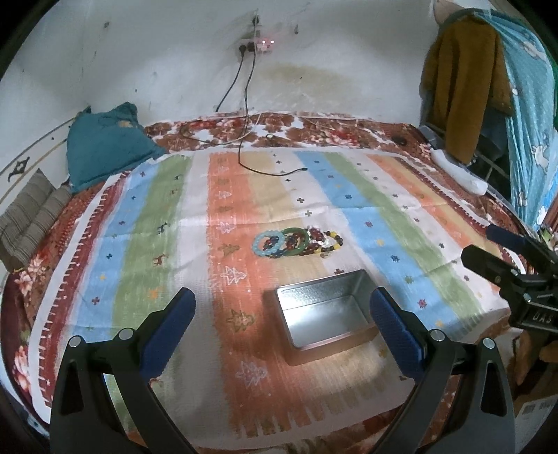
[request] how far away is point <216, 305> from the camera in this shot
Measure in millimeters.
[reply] Roughly 295 millimeters.
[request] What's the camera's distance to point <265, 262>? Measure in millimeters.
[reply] 380 millimeters, roughly.
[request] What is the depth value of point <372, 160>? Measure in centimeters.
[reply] Depth: 82.8 centimeters.
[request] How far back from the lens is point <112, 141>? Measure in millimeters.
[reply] Depth: 587 millimeters.
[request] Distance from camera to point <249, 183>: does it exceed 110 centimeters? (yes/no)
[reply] No.
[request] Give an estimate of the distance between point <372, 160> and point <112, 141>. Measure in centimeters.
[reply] That's roughly 107.6 centimeters.
